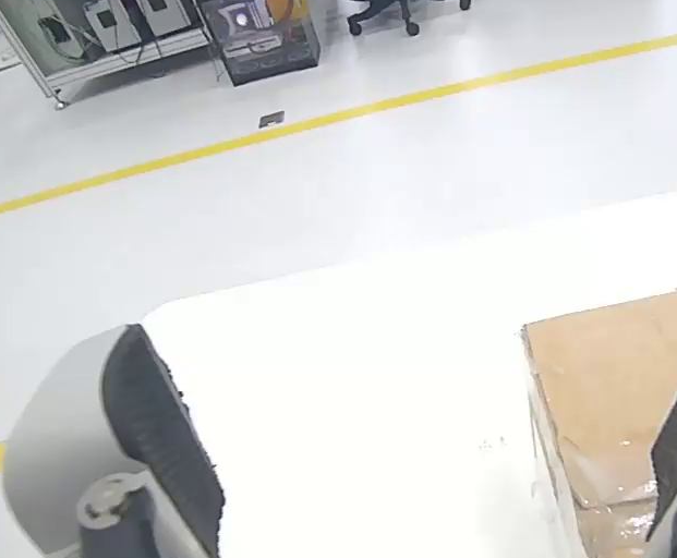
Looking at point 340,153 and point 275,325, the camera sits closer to point 275,325.
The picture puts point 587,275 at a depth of 20.5 inches.
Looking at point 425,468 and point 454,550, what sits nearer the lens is point 454,550.
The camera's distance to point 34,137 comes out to 127.1 inches.
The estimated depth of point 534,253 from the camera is 22.3 inches.
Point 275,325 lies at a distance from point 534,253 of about 12.0 inches.
